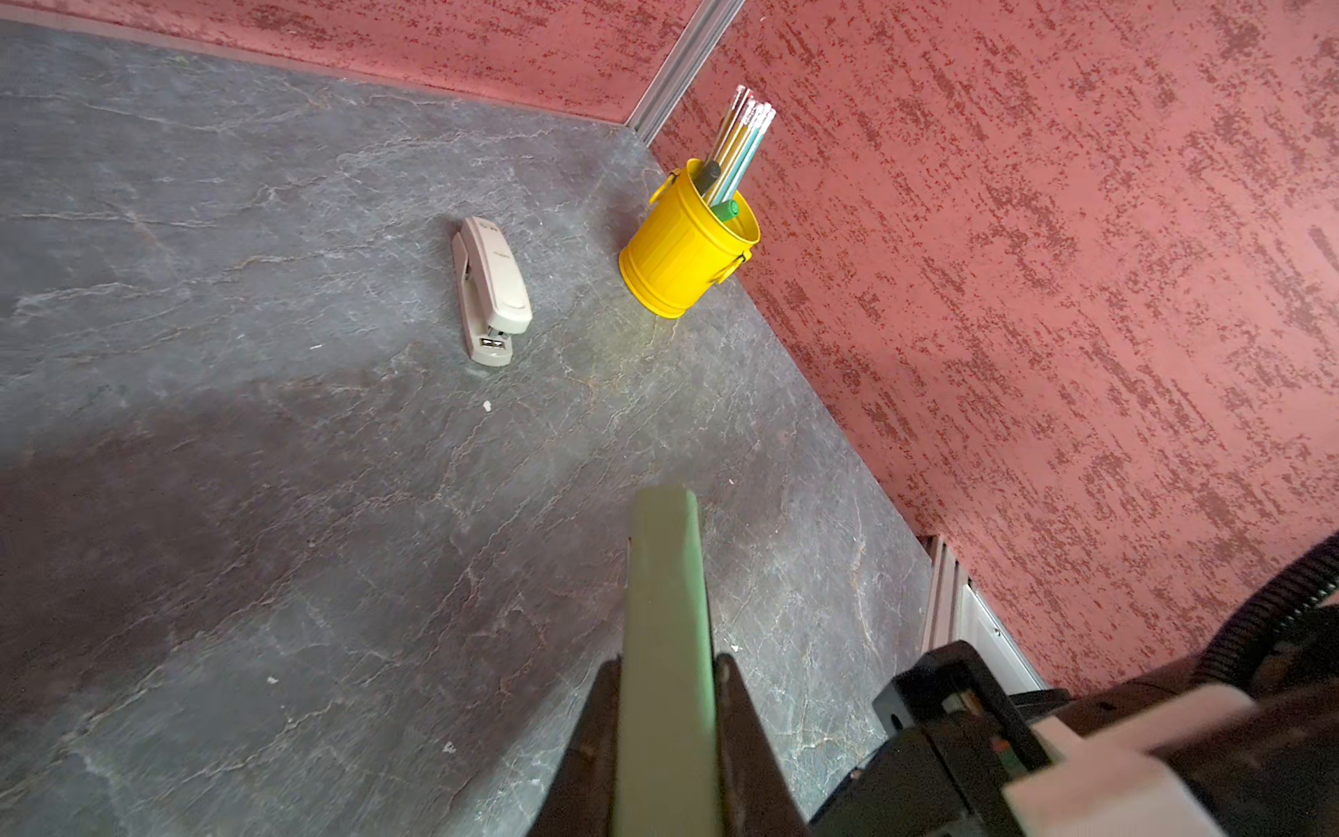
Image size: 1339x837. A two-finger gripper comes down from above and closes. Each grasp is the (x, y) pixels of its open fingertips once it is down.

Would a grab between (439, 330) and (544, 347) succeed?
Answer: Yes

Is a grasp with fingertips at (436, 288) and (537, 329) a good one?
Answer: Yes

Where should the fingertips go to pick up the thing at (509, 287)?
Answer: [[434, 294], [538, 322]]

